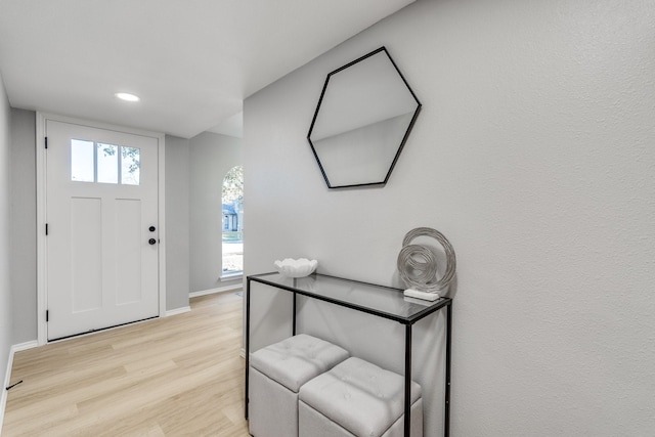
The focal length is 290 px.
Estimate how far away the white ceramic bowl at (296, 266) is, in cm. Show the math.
Endpoints: (274, 265), (318, 264)
Actual span ≈ 26.4 cm
Apparent span = √((318 − 274)² + (265 − 264)²) = 44 px
Depth = focal length × actual span / apparent span = 290 × 26.4 / 44 = 174.0 cm
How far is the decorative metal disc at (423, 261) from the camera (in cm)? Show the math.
Endpoints: (427, 227), (427, 291)
Actual span ≈ 29.1 cm
Apparent span = 291 − 227 = 64 px
Depth = focal length × actual span / apparent span = 290 × 29.1 / 64 = 131.9 cm
